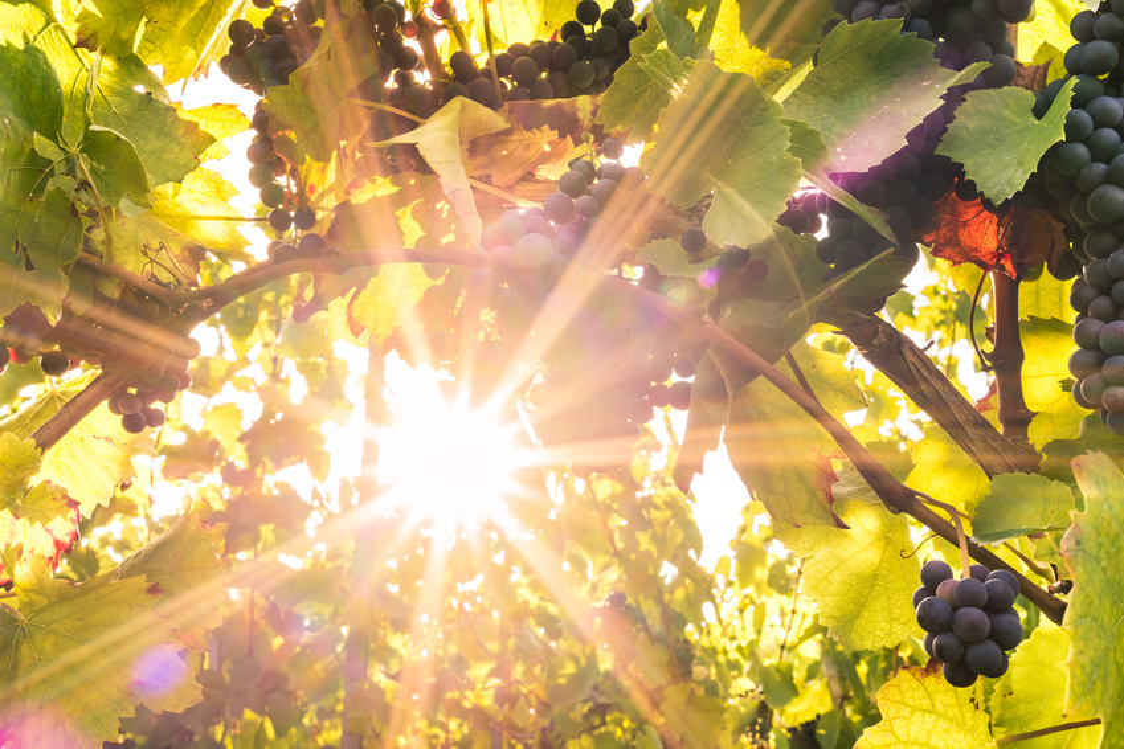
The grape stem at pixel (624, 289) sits 0.651 metres from the camera.
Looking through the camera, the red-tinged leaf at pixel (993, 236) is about 0.734 metres away.
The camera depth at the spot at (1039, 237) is 0.736 metres.
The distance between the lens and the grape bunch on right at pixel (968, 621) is 0.611 metres.
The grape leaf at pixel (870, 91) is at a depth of 0.669 metres.
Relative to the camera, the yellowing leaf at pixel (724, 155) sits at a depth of 0.620 metres.
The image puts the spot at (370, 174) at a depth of 0.816 metres.
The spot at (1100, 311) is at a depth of 0.649 metres.
